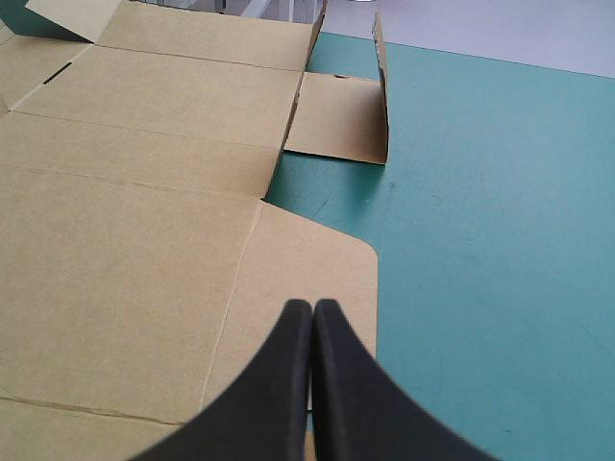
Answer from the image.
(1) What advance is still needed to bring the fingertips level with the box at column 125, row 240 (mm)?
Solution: 224 mm.
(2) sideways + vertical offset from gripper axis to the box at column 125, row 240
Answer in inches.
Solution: Left by 5 in and down by 3 in.
